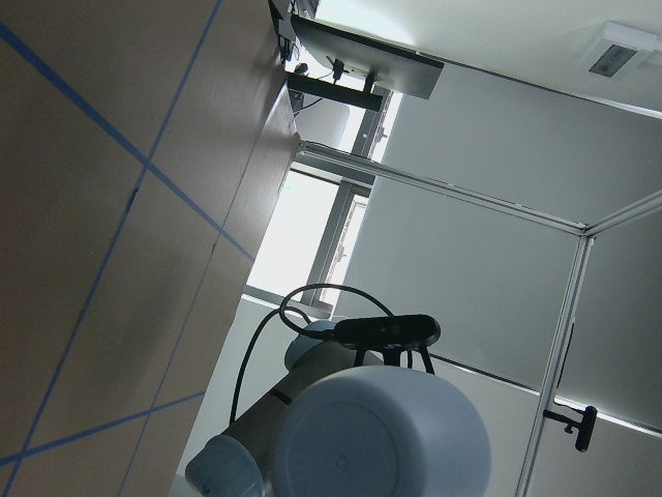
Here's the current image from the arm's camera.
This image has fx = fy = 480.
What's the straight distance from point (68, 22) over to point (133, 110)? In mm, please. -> Roughly 153 millimeters.
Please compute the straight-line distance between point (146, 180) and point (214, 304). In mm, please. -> Around 486 millimeters, point to point.
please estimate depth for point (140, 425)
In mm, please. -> The depth is 938 millimeters.
